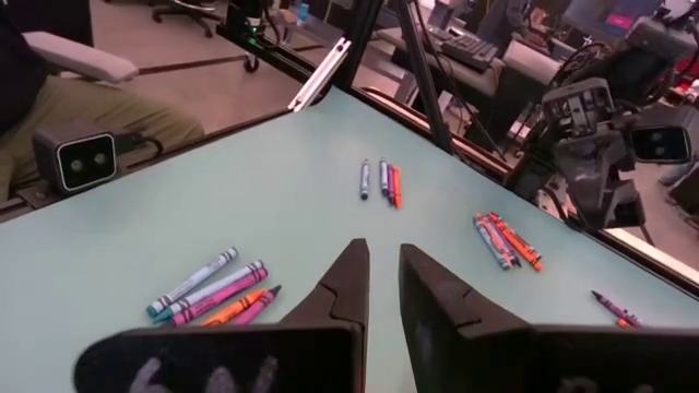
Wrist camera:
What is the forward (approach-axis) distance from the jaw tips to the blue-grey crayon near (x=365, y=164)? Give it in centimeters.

38.3

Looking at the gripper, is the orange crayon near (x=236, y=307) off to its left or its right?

left

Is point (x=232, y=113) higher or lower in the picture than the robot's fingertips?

higher

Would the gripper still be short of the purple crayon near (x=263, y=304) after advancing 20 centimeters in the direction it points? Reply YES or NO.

NO

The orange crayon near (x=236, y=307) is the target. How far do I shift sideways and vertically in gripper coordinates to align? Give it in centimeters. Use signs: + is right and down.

-9.9, 11.2

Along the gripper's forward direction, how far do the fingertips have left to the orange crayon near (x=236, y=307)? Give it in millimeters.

121

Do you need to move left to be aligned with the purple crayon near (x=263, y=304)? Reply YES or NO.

YES

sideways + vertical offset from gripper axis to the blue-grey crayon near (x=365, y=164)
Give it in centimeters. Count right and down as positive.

0.3, 7.3

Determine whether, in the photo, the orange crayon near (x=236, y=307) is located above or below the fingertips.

below

